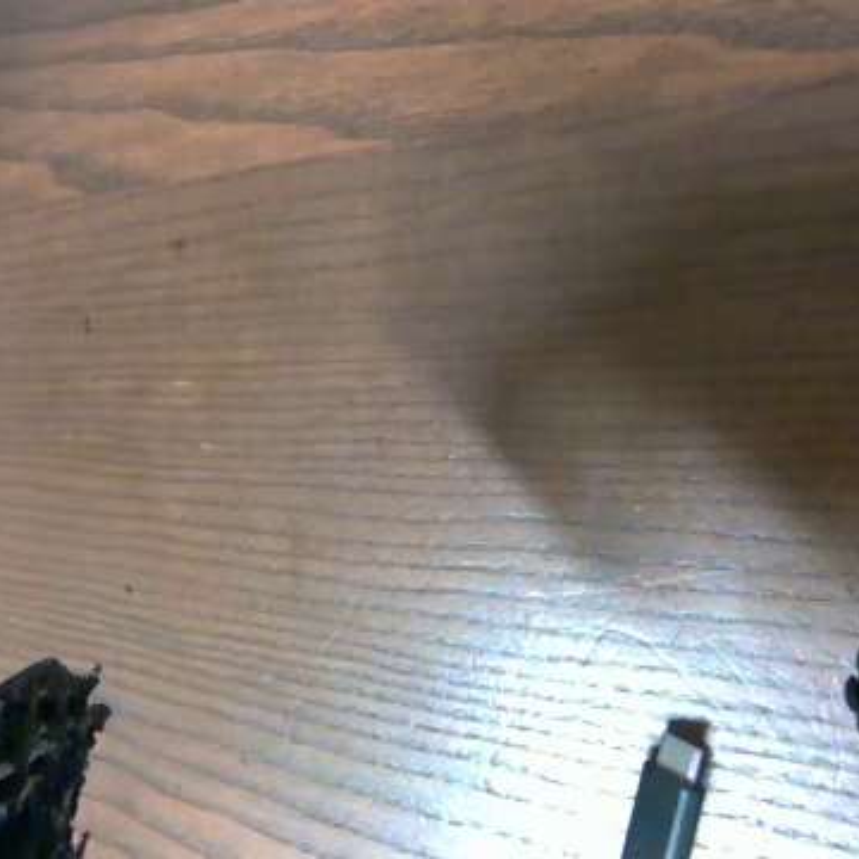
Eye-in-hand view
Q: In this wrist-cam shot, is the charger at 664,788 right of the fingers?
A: yes
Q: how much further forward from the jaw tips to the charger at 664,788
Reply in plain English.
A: The along-axis distance from the fingertips to the charger at 664,788 works out to 1.2 in.
